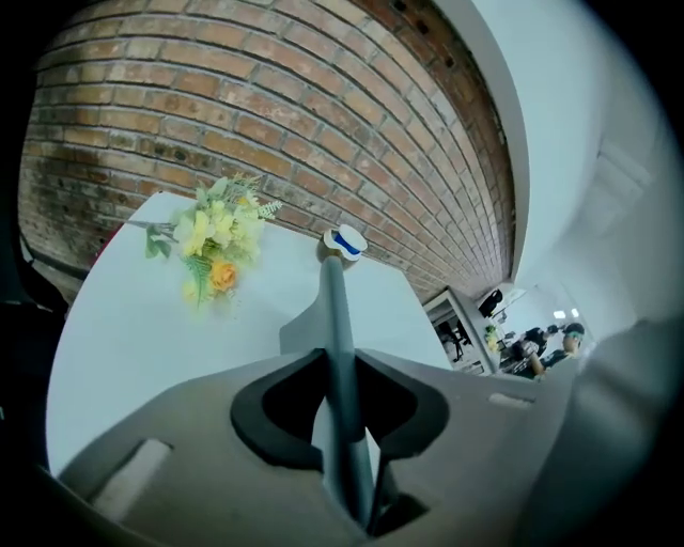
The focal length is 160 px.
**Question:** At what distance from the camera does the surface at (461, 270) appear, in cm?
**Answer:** Its depth is about 110.0 centimetres.

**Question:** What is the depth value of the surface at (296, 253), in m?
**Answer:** Its depth is about 0.339 metres.

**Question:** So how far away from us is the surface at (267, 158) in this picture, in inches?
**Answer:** Estimated at 13.1 inches.

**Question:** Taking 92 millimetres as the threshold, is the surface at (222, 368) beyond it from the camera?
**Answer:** Yes.

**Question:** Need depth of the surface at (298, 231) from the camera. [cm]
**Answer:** 52.0 centimetres, roughly.

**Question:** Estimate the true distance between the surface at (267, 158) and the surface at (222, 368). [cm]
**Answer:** It comes to 43.1 centimetres.

